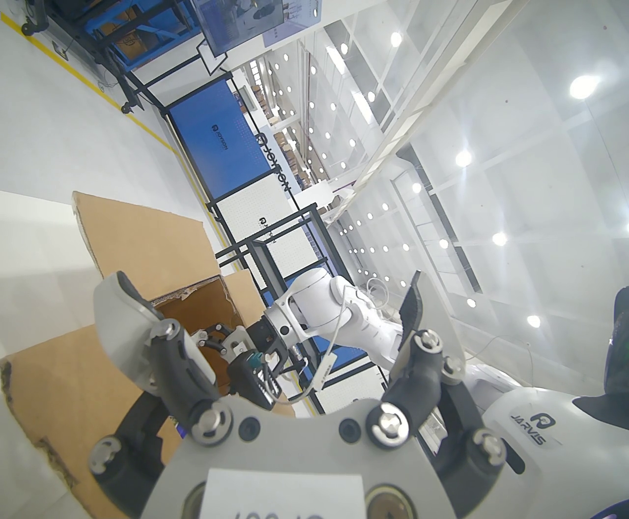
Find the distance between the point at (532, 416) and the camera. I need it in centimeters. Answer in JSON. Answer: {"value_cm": 35.8}
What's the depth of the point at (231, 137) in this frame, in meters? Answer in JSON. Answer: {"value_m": 3.181}
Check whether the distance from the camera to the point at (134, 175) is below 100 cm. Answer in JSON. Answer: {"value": false}
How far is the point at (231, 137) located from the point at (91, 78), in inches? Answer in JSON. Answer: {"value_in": 63.4}
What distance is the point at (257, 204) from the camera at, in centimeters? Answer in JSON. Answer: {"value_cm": 320.1}
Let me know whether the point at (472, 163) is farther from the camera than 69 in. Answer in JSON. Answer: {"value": true}
